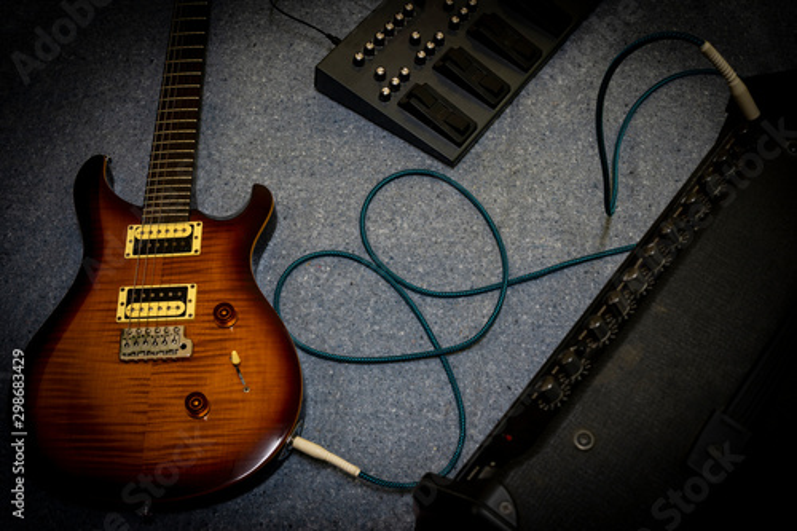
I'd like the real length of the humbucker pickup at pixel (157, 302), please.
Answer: about 8.6 centimeters
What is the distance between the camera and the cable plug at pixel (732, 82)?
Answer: about 81.8 centimeters
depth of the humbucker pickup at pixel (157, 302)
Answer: about 92.2 centimeters
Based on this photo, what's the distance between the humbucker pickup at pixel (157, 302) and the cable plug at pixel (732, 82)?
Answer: about 63.9 centimeters
